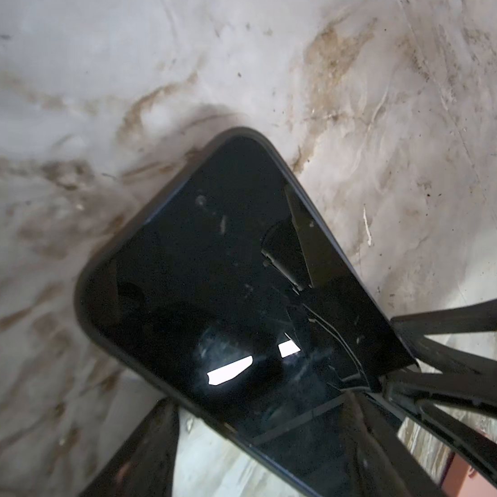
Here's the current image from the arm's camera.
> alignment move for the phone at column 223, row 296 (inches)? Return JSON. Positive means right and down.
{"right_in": -0.4, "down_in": -1.1}
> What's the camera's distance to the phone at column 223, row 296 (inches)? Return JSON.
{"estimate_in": 3.9}
